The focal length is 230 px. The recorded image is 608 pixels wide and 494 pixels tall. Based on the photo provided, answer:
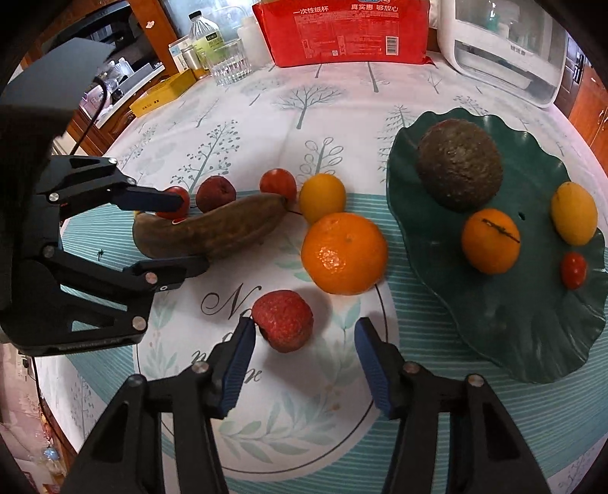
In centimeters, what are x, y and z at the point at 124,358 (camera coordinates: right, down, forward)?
(-15.9, 8.5, 14.6)

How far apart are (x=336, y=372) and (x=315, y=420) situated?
3.2 cm

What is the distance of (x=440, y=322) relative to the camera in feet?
0.39

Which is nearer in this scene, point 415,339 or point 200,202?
point 415,339

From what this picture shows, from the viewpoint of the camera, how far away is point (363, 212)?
157mm

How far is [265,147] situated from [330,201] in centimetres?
12.0

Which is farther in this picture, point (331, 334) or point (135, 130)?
point (135, 130)

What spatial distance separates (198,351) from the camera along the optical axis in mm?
139

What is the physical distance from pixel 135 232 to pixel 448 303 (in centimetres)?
21.9

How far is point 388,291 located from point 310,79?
1.075ft

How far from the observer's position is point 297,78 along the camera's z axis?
0.28m

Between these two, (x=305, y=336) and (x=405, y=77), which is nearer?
(x=305, y=336)

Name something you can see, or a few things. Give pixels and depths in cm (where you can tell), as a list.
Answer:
- dark green leaf-shaped plate [513, 323]
- rough red lychee-like fruit [283, 321]: 10.7 cm
- tree-printed tablecloth [228, 125]: 24.7 cm

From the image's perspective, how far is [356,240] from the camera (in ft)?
0.36

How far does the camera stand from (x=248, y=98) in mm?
276

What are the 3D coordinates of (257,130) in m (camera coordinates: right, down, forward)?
(-0.054, -0.148, 0.228)

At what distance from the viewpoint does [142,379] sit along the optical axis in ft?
0.20

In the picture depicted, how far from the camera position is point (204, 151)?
234mm
